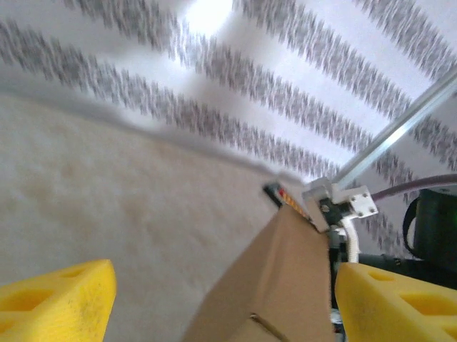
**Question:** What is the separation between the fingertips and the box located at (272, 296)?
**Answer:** 7.4 centimeters

